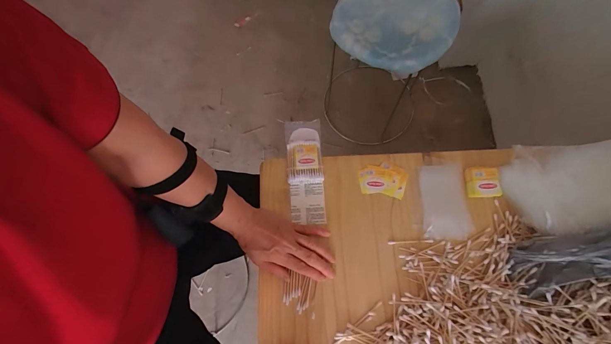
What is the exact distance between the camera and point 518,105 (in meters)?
1.10

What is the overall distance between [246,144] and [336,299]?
74.7 centimetres

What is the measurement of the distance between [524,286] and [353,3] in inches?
27.08

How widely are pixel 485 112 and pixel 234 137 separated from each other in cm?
88.1

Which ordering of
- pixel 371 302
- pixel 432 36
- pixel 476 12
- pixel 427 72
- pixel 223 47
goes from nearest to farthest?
pixel 371 302
pixel 432 36
pixel 476 12
pixel 427 72
pixel 223 47

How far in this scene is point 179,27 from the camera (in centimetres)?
129.4

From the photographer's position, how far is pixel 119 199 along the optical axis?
11.20 inches

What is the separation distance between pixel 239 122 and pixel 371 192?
0.74 meters

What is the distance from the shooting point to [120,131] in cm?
26.0

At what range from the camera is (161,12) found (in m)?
1.35

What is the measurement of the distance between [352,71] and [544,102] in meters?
0.72

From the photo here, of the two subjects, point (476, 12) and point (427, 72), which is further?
point (427, 72)

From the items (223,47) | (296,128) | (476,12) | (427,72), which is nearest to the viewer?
(296,128)

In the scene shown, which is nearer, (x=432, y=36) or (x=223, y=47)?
(x=432, y=36)

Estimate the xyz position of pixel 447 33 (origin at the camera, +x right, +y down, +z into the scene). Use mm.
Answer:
(329, -319, 659)

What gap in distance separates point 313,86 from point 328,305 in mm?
873

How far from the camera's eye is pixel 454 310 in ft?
1.33

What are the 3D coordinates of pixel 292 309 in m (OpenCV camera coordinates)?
(-0.021, 0.218, 0.451)

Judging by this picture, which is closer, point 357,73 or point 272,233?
point 272,233

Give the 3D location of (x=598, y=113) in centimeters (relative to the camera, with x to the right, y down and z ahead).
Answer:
(104.7, -20.8, 101.8)

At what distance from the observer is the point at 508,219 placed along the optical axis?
0.46 m

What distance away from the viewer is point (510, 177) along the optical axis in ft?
1.50

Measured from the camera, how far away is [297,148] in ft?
1.65
